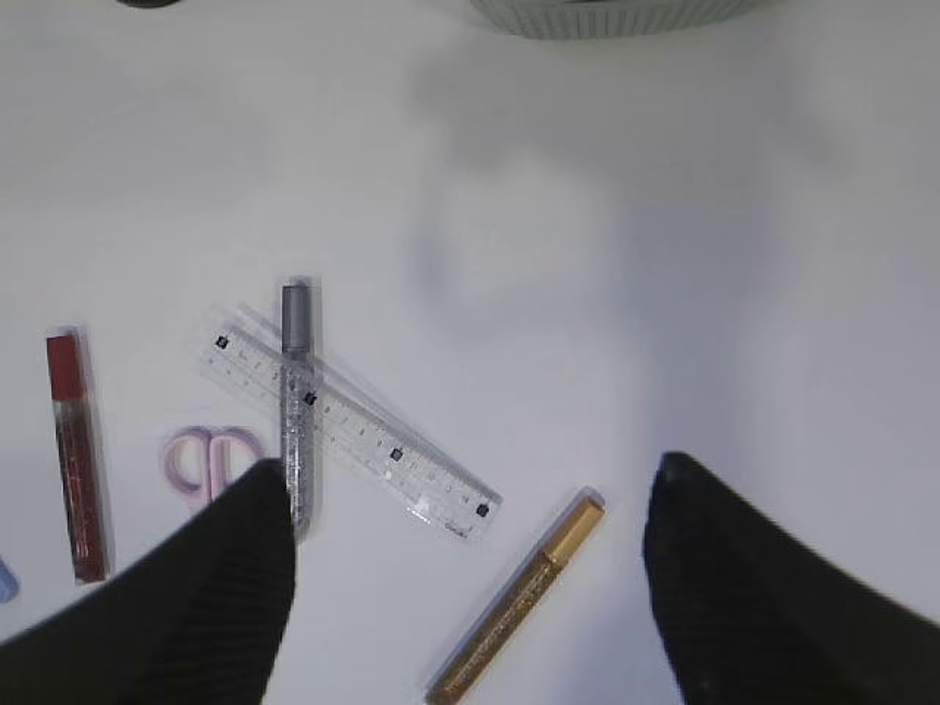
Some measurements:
(1) How far does the hand have to reach forward to get level with the green basket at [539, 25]? Roughly is fine. Use a full sentence.
Solution: Along the gripper's pointing direction, the green basket lies ahead of the fingertips by 22 cm.
(2) Can you tell me the distance from the gripper's fingers to the pink scissors? Roughly is fine. Use a full sentence.
Solution: The gap between the jaw tips and the pink scissors is about 28 cm.
(3) Estimate the left/right move needed to align the gripper with the ruler. Roughly is fine. Use a full sentence.
Solution: Laterally, the ruler lies away from the gripper tips by 5 cm left.
(4) remaining end effector advance to the ruler? Roughly is fine. Use a full sentence.
Solution: The remaining forward travel before the fingers are even with the ruler is 20 cm.
(5) How far to the side of the end effector does the green basket lie? Roughly is fine. Use a full sentence.
Solution: Seen from the wrist camera, the green basket is offset from the fingertips by 3 cm right.
